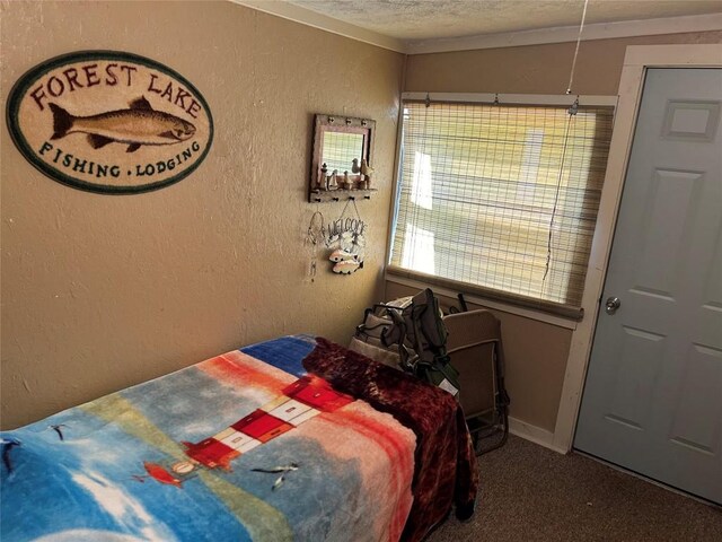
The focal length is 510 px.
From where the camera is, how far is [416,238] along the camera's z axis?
3.37 m

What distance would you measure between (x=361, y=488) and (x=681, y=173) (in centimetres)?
208

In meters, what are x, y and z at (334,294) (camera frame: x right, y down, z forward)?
(-0.16, 0.14, 3.12)

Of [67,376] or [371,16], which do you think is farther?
[371,16]

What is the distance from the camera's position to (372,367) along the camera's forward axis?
7.89 ft

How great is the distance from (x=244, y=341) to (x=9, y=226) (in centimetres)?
122

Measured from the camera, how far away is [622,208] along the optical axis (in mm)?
2611

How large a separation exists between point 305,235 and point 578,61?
5.54 feet

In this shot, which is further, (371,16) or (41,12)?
(371,16)

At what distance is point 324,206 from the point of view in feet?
9.48

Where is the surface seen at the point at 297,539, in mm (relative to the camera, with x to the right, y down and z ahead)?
(-183, 771, 1463)

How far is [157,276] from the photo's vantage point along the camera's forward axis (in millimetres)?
2154

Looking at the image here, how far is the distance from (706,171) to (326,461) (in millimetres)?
2156

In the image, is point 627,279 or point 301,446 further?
point 627,279

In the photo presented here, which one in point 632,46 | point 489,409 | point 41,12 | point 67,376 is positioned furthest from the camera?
point 489,409

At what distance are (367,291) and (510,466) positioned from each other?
137 centimetres

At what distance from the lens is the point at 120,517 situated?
53.4 inches

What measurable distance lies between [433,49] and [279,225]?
1.47 metres

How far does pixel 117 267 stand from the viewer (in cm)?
201

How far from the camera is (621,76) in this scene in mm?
2504

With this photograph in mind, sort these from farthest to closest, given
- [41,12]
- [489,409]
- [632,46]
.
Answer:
[489,409], [632,46], [41,12]

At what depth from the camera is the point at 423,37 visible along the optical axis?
3.02m

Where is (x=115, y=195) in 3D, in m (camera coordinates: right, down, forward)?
(-0.94, -0.29, 1.95)
